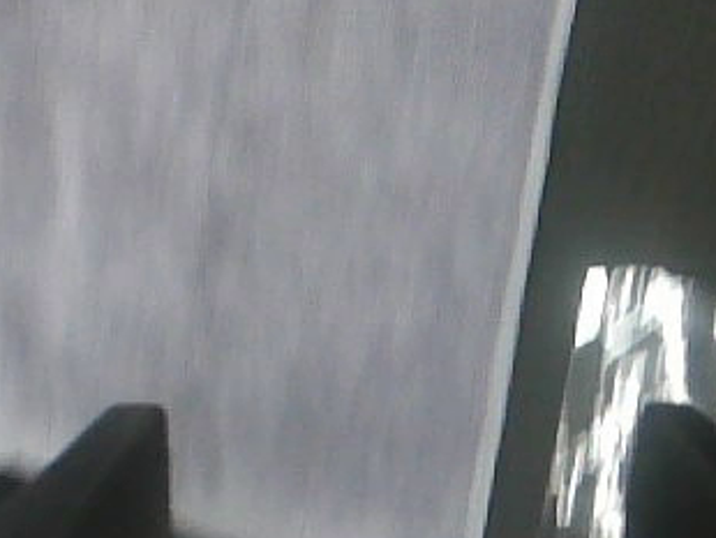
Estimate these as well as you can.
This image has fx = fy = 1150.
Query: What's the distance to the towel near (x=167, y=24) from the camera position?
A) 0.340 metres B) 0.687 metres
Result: A
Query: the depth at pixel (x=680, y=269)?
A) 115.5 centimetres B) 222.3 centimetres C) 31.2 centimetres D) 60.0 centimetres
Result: C
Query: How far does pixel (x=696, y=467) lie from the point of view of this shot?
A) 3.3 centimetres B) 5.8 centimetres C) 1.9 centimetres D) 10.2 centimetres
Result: D
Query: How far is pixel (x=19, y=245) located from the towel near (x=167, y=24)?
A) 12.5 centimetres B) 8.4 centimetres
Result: B
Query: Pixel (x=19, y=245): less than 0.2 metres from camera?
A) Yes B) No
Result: B
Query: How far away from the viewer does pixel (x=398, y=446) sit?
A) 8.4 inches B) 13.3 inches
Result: B
